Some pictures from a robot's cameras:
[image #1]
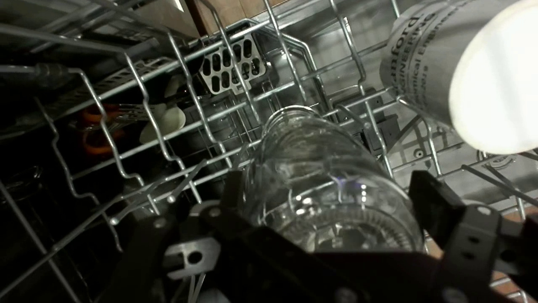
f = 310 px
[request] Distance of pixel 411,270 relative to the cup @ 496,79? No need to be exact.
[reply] 116 mm
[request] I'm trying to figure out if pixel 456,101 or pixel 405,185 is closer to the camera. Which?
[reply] pixel 456,101
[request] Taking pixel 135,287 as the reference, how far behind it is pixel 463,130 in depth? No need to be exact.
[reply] 81 mm
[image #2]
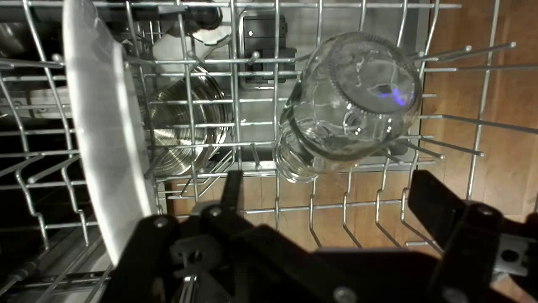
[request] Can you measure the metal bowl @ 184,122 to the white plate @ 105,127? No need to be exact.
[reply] 203 mm
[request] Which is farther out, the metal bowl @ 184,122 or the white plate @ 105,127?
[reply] the metal bowl
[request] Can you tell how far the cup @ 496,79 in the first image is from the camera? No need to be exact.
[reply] 150 mm
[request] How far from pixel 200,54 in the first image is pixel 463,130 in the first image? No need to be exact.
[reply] 198 mm
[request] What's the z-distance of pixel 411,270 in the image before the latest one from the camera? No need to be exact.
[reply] 88 mm
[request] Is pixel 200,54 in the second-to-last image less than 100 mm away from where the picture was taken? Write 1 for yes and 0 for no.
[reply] 0
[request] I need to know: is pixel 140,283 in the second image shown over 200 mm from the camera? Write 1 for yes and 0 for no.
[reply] 0
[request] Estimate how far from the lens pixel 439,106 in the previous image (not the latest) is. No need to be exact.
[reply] 167 mm
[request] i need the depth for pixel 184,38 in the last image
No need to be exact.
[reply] 287 mm
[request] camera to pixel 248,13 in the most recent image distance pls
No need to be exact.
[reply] 317 mm
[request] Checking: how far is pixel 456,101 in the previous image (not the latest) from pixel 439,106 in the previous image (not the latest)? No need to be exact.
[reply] 13 mm
